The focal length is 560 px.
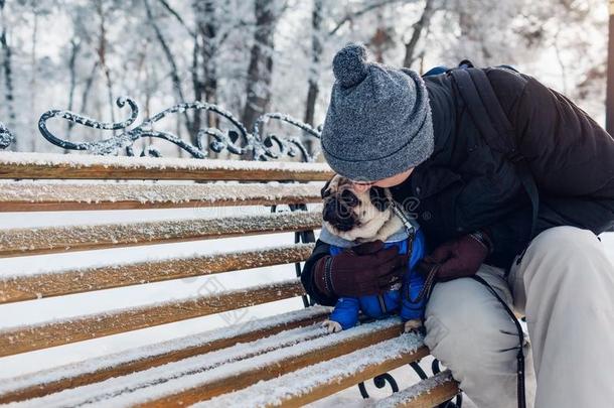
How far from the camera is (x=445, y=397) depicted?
183 cm

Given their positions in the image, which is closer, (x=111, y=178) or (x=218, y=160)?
(x=111, y=178)

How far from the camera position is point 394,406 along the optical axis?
165 cm

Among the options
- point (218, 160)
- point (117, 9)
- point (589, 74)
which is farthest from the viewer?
point (589, 74)

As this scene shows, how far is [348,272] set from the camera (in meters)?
1.99

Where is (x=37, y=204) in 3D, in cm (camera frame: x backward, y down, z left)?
(-173, 0, 83)

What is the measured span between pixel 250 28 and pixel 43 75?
461 inches

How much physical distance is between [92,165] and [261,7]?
947cm

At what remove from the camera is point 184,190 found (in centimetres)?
212

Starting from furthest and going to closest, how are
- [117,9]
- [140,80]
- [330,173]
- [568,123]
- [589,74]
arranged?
[140,80], [589,74], [117,9], [330,173], [568,123]

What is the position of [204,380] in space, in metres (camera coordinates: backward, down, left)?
(-1.45, 0.46, 0.27)

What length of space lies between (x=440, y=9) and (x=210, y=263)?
12328 millimetres

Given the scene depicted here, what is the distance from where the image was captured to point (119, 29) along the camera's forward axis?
1589cm

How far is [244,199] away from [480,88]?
1024mm

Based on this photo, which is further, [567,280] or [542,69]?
[542,69]

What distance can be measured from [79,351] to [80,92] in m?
23.6

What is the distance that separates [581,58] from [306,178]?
1632 cm

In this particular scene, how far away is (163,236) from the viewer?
201 centimetres

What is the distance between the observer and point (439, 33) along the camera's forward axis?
13.4 m

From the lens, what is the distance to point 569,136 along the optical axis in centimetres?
191

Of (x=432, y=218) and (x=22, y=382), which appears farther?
(x=432, y=218)

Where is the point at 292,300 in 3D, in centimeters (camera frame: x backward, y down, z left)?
(-387, 67, 10)

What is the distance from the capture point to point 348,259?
203cm
